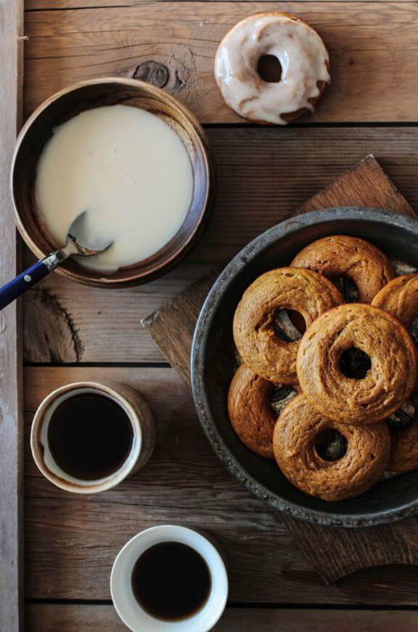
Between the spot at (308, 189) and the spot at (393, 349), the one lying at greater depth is the spot at (308, 189).
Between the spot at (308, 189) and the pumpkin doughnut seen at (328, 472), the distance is 8.7 inches.
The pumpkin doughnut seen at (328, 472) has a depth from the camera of 25.6 inches.
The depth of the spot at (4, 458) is 29.4 inches.
